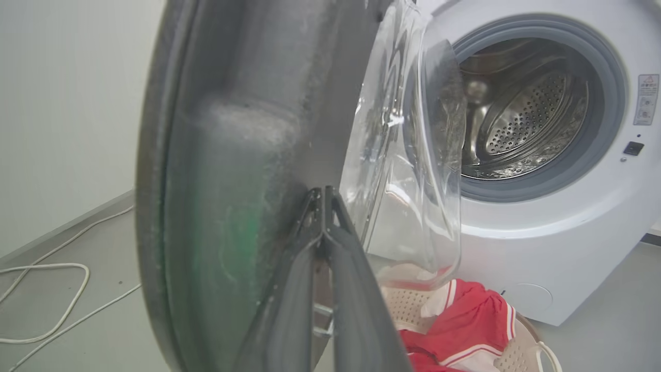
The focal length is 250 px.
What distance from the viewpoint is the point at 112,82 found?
0.695 meters

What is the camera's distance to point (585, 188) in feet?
1.503

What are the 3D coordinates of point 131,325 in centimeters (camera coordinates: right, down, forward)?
(-44.7, 33.3, 55.8)

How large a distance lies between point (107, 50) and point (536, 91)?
101.4 centimetres

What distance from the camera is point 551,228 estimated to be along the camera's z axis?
50.2cm

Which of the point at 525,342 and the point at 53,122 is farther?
the point at 53,122

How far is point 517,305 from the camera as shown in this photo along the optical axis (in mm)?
607

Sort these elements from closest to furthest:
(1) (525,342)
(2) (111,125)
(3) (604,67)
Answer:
(3) (604,67), (1) (525,342), (2) (111,125)

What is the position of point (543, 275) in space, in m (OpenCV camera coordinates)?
(0.480, 0.215, 0.545)

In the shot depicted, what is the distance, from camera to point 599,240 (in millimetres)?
469

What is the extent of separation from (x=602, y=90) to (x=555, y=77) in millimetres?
74

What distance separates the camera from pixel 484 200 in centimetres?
53.5

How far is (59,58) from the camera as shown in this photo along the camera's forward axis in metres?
0.588

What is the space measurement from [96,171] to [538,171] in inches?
45.82

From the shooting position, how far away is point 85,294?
2.007ft

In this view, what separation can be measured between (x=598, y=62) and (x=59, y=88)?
1.141m

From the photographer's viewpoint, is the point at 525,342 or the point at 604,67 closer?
the point at 604,67

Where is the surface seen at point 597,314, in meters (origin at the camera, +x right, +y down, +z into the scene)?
(0.762, 0.383, 0.662)

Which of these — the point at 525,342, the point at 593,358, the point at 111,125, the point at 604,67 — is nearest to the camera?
the point at 604,67

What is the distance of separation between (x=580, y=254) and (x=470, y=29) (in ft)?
1.647

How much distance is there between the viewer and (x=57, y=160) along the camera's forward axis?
66.5 centimetres

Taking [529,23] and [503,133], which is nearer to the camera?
[529,23]

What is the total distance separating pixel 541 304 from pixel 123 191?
4.090 ft
